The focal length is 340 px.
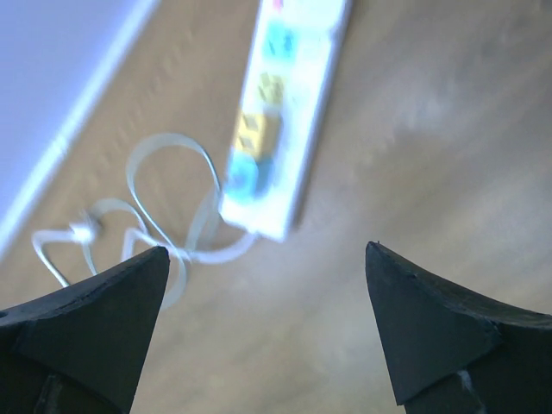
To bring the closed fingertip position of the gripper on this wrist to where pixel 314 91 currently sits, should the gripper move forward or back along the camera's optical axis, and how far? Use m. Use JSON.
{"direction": "forward", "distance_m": 0.164}

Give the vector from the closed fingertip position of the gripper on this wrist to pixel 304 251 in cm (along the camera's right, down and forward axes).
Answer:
(3.5, 2.7, 22.7)

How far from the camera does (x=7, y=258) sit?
57.9 centimetres

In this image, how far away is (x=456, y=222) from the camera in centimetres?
31.6

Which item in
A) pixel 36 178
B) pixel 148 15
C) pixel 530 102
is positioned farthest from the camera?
pixel 36 178

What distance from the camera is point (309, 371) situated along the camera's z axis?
0.397 m

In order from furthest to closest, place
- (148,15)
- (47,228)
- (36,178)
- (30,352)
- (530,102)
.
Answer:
1. (47,228)
2. (36,178)
3. (148,15)
4. (530,102)
5. (30,352)

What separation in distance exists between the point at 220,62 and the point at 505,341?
0.386 m

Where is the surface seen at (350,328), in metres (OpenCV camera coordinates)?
(0.079, 0.129, 0.371)

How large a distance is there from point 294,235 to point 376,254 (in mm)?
245

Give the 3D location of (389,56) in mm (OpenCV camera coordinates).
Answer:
(104, -143, 316)

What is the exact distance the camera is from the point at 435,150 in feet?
1.030

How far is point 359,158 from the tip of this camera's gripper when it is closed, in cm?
22.1

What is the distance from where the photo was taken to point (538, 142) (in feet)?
0.932

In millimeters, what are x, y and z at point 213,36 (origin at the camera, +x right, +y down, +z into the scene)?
(-72, -193, 377)

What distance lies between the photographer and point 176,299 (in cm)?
45.3

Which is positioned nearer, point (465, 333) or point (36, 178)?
point (465, 333)

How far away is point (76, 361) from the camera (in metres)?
0.082

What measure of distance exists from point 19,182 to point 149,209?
20.6cm

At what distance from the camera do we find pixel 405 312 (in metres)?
0.103

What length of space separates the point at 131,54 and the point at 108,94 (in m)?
0.062

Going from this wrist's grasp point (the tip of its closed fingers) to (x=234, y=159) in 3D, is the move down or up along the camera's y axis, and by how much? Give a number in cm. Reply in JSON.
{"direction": "up", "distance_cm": 6.9}

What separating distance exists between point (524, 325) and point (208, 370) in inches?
18.03

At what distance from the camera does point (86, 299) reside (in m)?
0.088

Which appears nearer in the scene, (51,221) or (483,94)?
(483,94)

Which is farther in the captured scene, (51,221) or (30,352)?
(51,221)

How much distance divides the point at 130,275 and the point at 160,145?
343 mm
